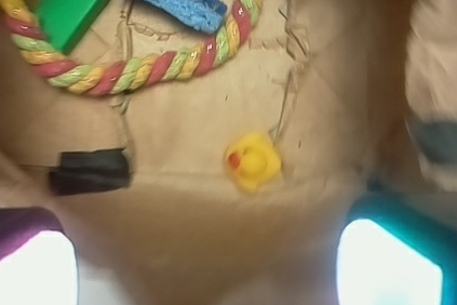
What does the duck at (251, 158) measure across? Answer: 3.3 cm
